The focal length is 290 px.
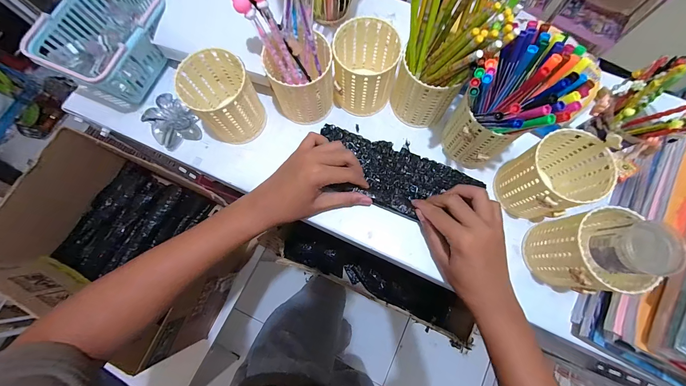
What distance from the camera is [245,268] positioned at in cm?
75.5

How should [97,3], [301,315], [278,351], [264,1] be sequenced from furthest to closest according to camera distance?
[301,315] → [278,351] → [97,3] → [264,1]

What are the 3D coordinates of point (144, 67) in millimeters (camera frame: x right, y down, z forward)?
(-290, -183, 426)

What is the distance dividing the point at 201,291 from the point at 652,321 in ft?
2.20

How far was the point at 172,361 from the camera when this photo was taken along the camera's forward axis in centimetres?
64.3

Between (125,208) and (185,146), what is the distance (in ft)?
1.32

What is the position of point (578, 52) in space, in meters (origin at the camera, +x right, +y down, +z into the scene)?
(0.227, -0.136, 0.282)

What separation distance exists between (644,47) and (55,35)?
198.0 cm

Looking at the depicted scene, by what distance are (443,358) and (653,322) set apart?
119.4 cm

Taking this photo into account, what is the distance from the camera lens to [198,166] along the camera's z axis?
0.42m

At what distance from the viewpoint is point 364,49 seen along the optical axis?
16.27 inches

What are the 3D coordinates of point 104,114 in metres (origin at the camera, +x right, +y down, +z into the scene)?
(-0.368, -0.121, 0.451)

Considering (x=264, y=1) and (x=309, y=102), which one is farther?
(x=309, y=102)

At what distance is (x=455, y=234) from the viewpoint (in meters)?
0.33

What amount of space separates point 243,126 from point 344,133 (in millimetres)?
140

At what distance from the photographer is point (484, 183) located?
41.1cm

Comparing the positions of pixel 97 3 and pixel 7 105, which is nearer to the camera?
pixel 97 3

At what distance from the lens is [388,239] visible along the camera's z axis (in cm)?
78.8

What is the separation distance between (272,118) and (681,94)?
2.04 metres

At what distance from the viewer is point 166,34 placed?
1.375 ft

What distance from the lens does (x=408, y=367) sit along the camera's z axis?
132.6 centimetres

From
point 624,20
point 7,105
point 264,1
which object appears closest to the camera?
point 264,1

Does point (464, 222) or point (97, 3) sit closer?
point (464, 222)
